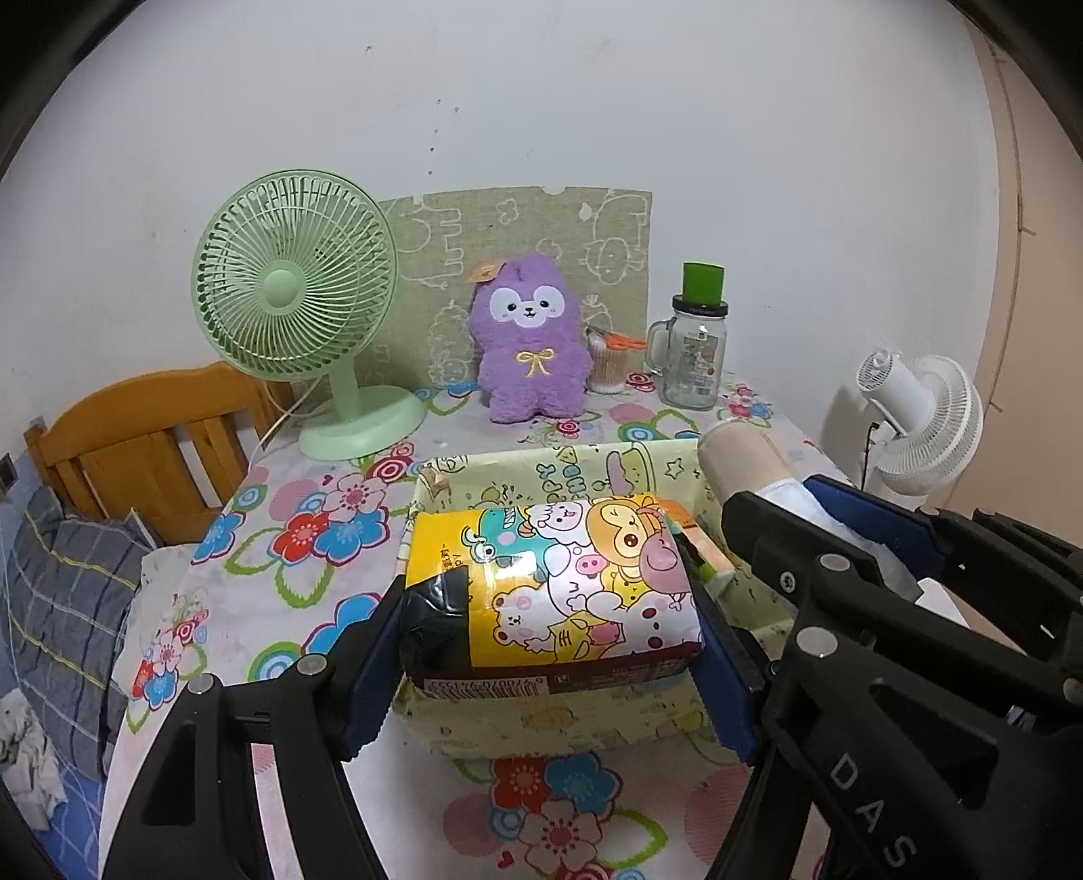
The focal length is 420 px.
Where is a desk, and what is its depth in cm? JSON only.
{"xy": [325, 535], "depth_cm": 33.7}
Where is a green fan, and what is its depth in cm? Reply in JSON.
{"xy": [294, 277], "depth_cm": 28.6}
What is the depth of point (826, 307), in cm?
59.6
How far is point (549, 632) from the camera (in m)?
0.093
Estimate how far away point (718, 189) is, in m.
0.477
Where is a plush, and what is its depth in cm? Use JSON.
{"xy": [531, 339], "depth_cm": 46.6}
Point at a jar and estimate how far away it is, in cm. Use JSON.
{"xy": [690, 351], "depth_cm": 47.8}
